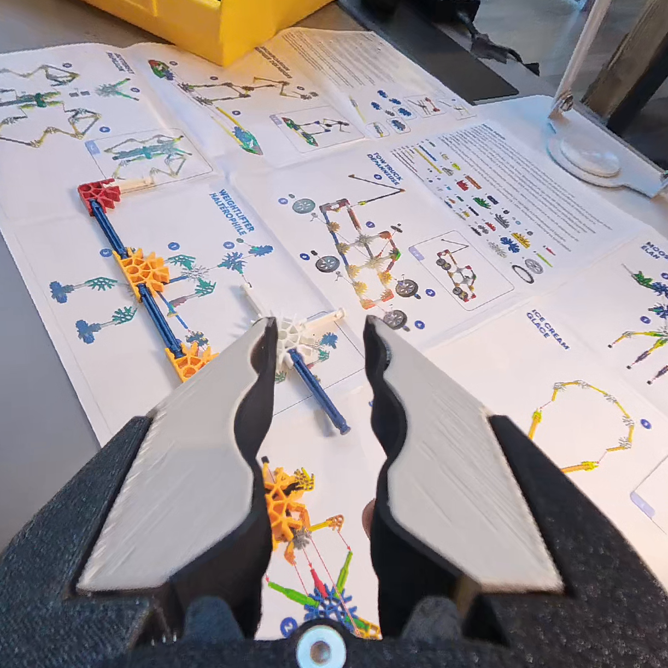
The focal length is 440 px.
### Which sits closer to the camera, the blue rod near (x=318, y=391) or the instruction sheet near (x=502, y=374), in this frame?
blue rod

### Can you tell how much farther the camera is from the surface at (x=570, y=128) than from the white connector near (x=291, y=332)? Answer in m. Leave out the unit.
0.238

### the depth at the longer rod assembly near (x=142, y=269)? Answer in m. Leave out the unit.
0.252

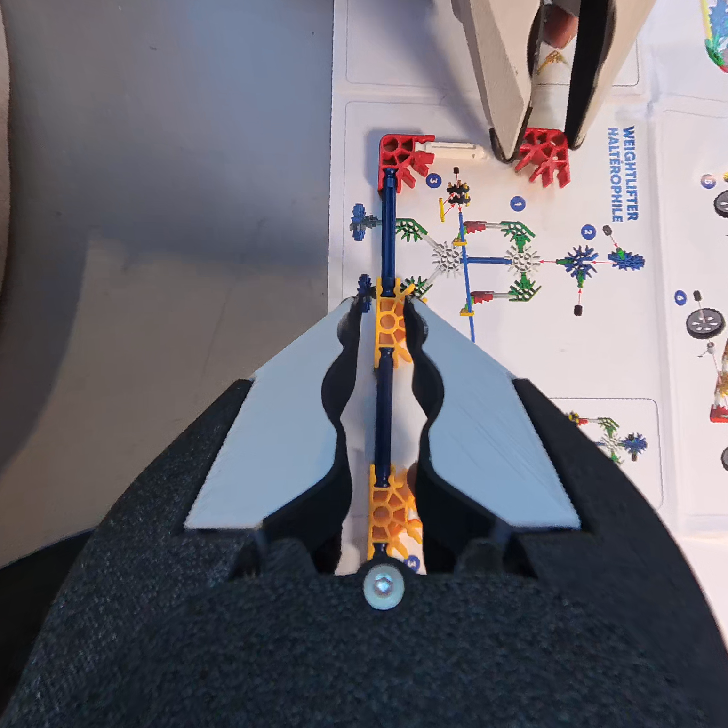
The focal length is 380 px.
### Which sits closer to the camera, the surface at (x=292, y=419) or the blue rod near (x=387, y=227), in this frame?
surface at (x=292, y=419)

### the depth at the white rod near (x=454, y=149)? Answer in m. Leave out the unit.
0.157

